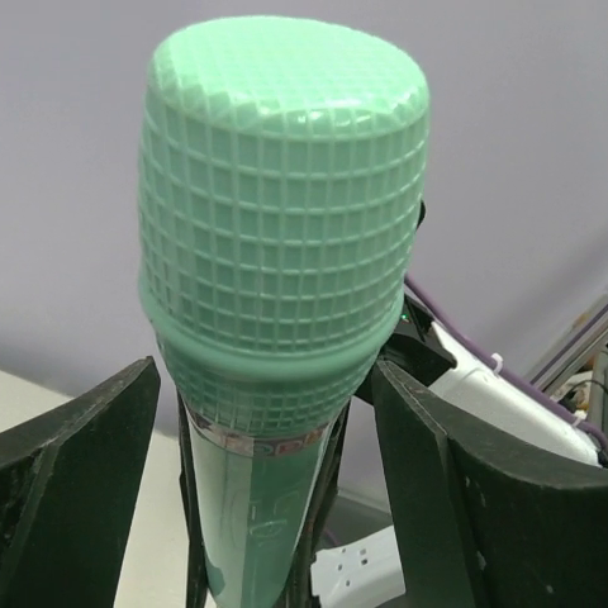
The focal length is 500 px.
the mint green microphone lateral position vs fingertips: 0.6 centimetres right
